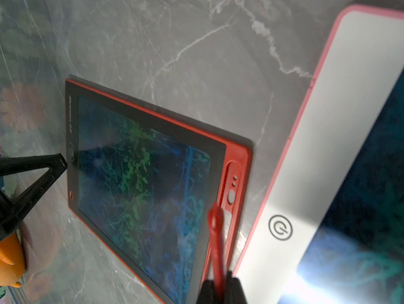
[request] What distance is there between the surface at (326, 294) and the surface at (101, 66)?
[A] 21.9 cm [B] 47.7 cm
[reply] [A]
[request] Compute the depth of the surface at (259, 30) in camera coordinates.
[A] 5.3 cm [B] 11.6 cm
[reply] [B]
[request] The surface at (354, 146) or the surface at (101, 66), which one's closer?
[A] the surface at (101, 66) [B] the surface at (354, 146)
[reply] [B]
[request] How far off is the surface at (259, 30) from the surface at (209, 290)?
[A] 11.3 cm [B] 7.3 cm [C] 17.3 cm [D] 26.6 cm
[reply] [A]
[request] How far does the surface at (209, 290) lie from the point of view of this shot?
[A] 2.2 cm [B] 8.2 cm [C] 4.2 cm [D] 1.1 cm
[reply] [B]
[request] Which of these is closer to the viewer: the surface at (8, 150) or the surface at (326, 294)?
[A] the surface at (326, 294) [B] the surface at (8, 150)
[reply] [A]
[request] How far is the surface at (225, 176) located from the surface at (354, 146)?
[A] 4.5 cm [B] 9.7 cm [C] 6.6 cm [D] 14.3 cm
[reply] [C]
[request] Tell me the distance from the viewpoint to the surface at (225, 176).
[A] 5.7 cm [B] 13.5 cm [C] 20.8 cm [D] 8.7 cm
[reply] [B]
